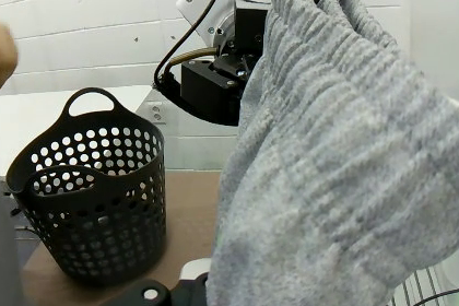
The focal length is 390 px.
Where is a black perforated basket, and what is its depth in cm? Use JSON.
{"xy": [118, 230], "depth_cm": 51.4}
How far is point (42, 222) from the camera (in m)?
0.491
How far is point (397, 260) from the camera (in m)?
0.063
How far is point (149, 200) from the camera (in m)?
0.541
